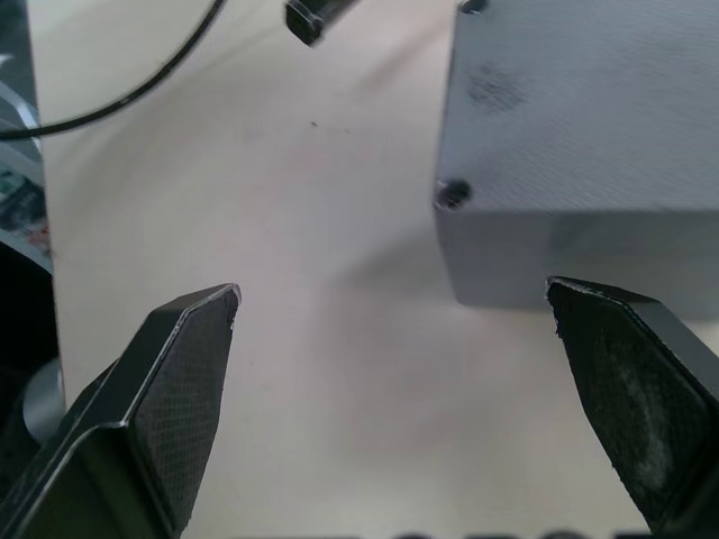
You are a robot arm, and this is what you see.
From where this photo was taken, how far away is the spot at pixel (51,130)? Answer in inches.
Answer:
Approximately 10.3 in.
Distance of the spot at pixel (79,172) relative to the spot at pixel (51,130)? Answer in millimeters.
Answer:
I'd say 45 mm.
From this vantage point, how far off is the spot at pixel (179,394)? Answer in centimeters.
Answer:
Looks like 6.9 cm.
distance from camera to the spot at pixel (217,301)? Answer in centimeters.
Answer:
It's about 8.8 cm away.
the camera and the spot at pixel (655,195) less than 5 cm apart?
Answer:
Nope
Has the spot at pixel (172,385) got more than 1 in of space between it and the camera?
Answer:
Yep
